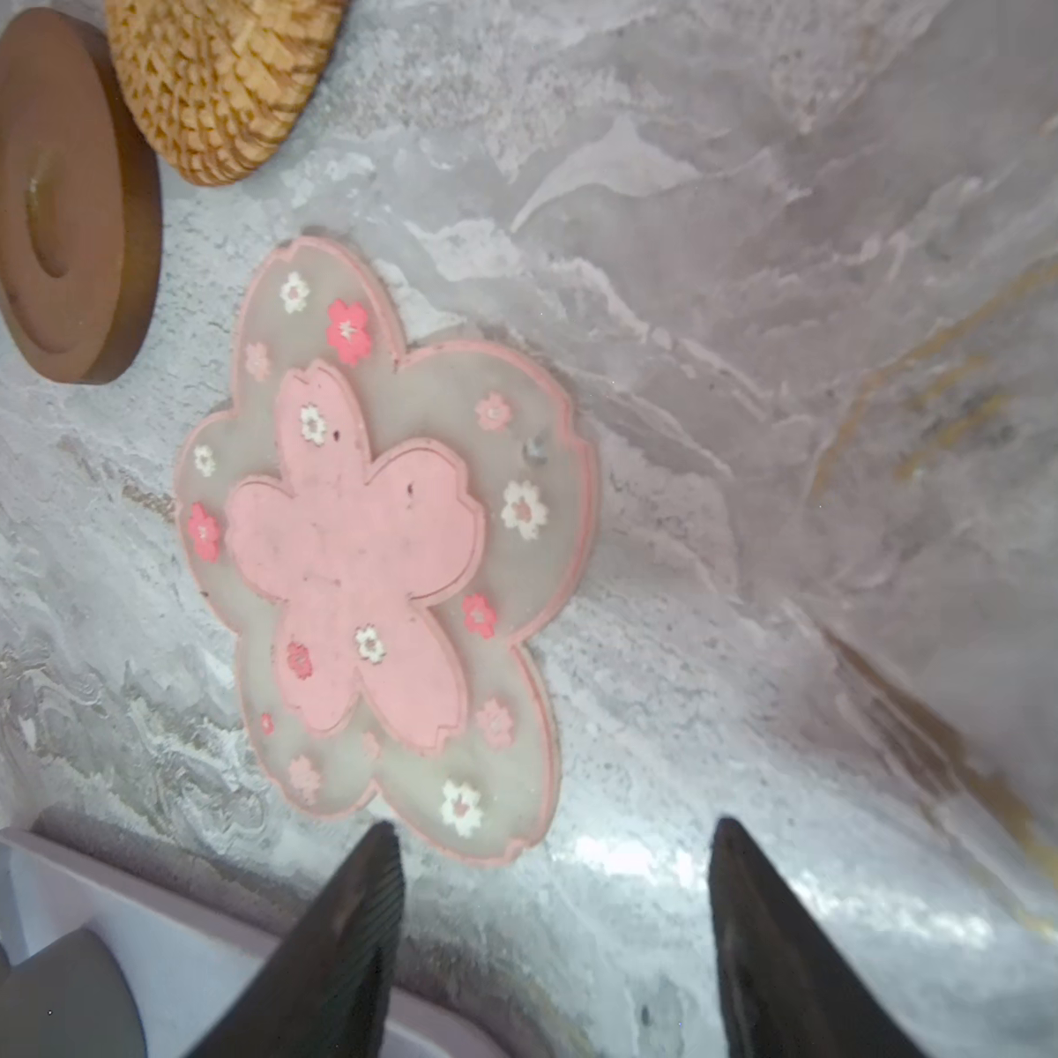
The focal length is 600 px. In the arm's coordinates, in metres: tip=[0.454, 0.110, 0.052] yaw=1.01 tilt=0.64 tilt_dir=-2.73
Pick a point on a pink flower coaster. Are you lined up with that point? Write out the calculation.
Pink flower coaster: at (380, 540)
Going straight down, the gripper lands at: (633, 754)
Offset right in the image ≈ -0.068 m
Offset up in the image ≈ 0.037 m
Image right, in the arm's axes = (cos(yaw), sin(yaw)) = (cos(1.01), sin(1.01)) = (0.532, 0.847)
Image up, in the arm's axes = (-sin(yaw), cos(yaw)) = (-0.847, 0.532)
Move = offset right × image right + offset up × image up = -0.068 × (0.532, 0.847) + 0.037 × (-0.847, 0.532) = (-0.068, -0.038) m
Goal = tip + move = (0.454, 0.110) + (-0.068, -0.038) = (0.386, 0.072) m
Distance to move = √((-0.068)² + (-0.038)²) = 0.078 m
Lined up (within 0.02 m)? 0.078 ≥ 0.02, so no
